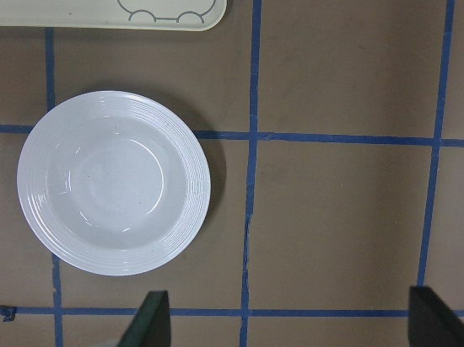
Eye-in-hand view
<question>Is the plate at pixel <114, 178> small enough across to fit a 4 inches opening? True or false?</question>
<answer>False</answer>
